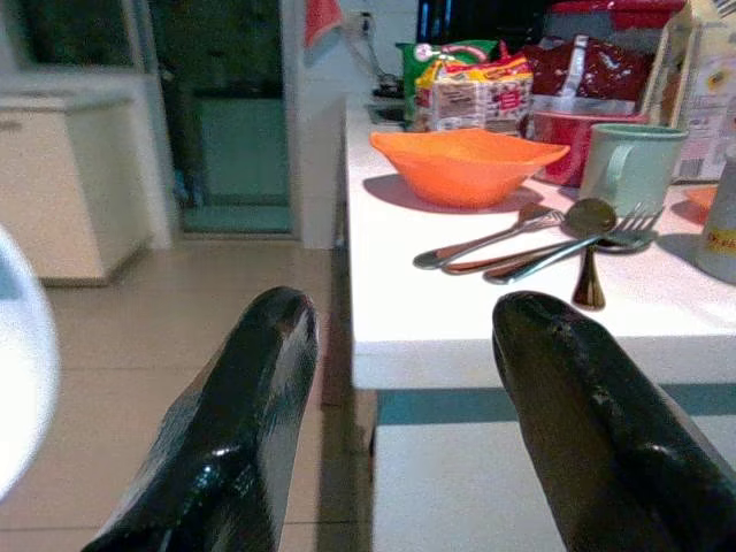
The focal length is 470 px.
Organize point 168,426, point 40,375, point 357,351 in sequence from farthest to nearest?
point 357,351 → point 40,375 → point 168,426

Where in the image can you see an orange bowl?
(460, 167)

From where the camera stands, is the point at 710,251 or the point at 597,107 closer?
the point at 710,251

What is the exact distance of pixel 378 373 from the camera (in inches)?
10.60

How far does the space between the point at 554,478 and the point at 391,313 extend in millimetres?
213

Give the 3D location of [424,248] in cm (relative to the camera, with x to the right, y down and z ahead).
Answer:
(4.6, -1.6, 38.3)

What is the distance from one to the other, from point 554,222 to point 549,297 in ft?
1.179

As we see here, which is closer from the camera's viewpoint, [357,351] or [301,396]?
[301,396]

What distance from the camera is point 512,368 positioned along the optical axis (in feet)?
0.312

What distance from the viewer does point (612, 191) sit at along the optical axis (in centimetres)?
44.4

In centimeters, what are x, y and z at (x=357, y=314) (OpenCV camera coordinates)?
(-0.7, 2.8, 29.0)

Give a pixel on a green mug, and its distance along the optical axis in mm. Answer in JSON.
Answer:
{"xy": [627, 167], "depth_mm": 438}

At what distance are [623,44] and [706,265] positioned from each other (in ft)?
1.431

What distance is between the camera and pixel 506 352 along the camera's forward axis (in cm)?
9.7

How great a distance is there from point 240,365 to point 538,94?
0.665 metres

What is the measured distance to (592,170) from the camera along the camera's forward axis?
1.512 feet

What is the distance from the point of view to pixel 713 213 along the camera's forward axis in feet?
1.093

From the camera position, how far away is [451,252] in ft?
1.189

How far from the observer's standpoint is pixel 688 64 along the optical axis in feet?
1.770
